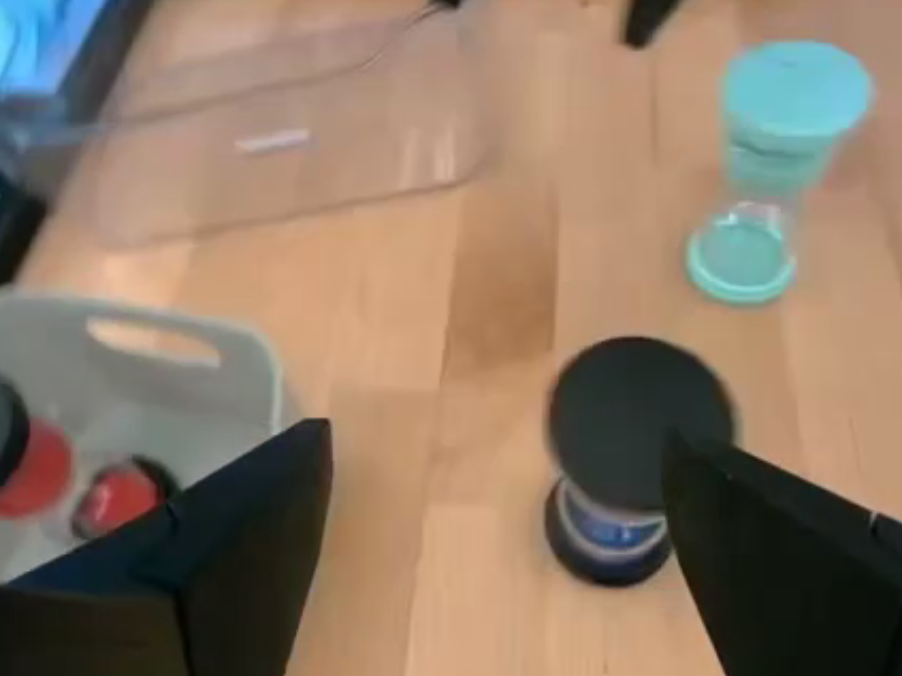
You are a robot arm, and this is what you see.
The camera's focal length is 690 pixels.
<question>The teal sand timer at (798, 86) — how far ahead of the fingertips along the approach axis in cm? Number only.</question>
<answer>13.7</answer>
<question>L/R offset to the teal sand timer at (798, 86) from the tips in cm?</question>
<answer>right: 10.8</answer>
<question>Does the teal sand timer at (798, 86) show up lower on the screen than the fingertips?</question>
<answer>no</answer>
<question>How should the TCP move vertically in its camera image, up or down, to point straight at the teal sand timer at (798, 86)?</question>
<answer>up</answer>
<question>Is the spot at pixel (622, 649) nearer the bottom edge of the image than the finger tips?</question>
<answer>yes</answer>
